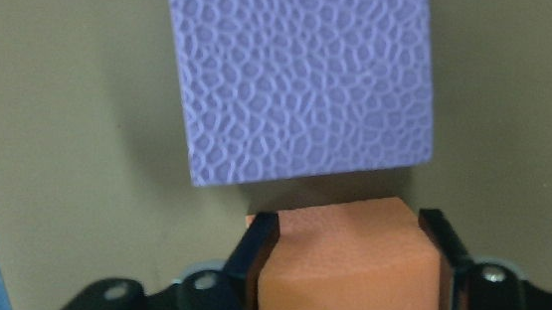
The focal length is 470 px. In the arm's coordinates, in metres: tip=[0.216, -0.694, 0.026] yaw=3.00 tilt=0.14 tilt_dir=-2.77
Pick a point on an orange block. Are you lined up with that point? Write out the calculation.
Orange block: at (349, 281)
Where the gripper would land: (347, 233)
Offset right in the image ≈ -0.005 m
Offset up in the image ≈ -0.001 m
Image right, in the arm's axes = (cos(yaw), sin(yaw)) = (cos(3.00), sin(3.00)) = (-0.990, 0.141)
Image up, in the arm's axes = (-sin(yaw), cos(yaw)) = (-0.141, -0.990)
Move = offset right × image right + offset up × image up = -0.005 × (-0.990, 0.141) + (-0.001) × (-0.141, -0.990) = (0.005, 0.000) m
New position = tip + move = (0.216, -0.694) + (0.005, 0.000) = (0.221, -0.694) m
Distance to move = √(0.005² + 0.000²) = 0.005 m
Lined up (within 0.02 m)? 0.005 < 0.02, so yes
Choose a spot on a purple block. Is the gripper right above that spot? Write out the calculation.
Purple block: at (300, 17)
Where the gripper would land: (347, 233)
Offset right in the image ≈ -0.017 m
Offset up in the image ≈ 0.069 m
Image right, in the arm's axes = (cos(yaw), sin(yaw)) = (cos(3.00), sin(3.00)) = (-0.990, 0.141)
Image up, in the arm's axes = (-sin(yaw), cos(yaw)) = (-0.141, -0.990)
Move = offset right × image right + offset up × image up = -0.017 × (-0.990, 0.141) + 0.069 × (-0.141, -0.990) = (0.007, -0.071) m
New position = tip + move = (0.216, -0.694) + (0.007, -0.071) = (0.223, -0.765) m
Distance to move = √(0.007² + (-0.071)²) = 0.071 m
Lined up (within 0.02 m)? 0.071 ≥ 0.02, so no
